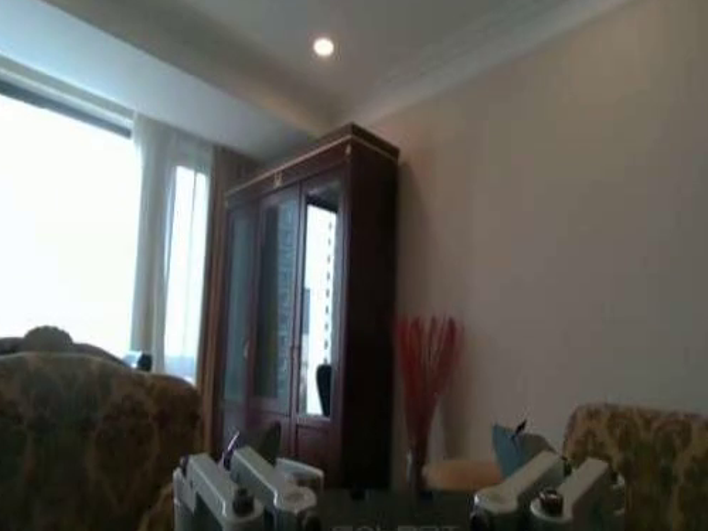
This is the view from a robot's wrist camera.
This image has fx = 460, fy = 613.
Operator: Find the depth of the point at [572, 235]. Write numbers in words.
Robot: Two hundred seventeen centimetres.
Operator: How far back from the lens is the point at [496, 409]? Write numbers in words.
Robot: Two hundred thirty-two centimetres.
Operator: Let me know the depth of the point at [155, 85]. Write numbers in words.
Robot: Three hundred eight centimetres.
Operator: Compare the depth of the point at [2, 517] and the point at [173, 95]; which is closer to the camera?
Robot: The point at [2, 517].
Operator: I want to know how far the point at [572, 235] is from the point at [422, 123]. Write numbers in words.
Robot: One hundred fifteen centimetres.
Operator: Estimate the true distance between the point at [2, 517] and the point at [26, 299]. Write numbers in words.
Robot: Two hundred forty-five centimetres.
